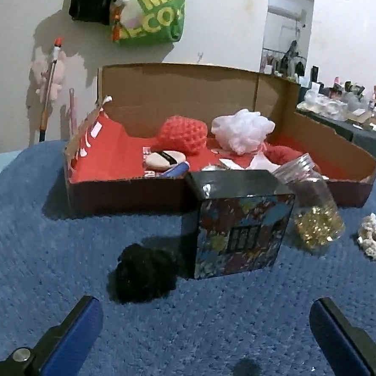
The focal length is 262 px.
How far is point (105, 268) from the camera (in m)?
0.18
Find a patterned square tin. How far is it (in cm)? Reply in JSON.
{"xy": [241, 226], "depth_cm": 17.0}
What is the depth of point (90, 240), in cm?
20.4
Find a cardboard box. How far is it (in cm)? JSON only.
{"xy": [121, 197], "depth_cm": 22.8}
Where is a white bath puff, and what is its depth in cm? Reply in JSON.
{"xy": [243, 129], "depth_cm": 38.6}
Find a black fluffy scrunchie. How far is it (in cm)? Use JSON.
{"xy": [143, 272], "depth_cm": 15.0}
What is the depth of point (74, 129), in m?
1.12
